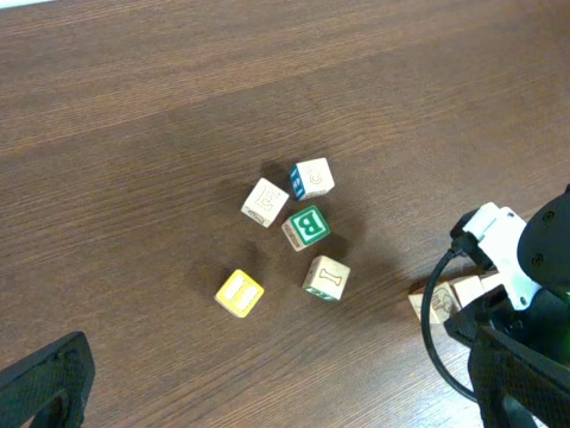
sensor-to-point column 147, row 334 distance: 32.5 centimeters
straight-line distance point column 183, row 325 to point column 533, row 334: 26.8 centimeters
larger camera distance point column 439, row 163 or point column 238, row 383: point column 439, row 163
